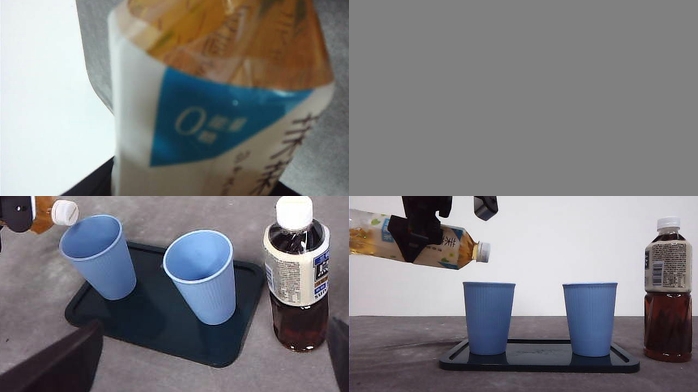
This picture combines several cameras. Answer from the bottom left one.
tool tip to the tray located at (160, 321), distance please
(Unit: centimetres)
38 cm

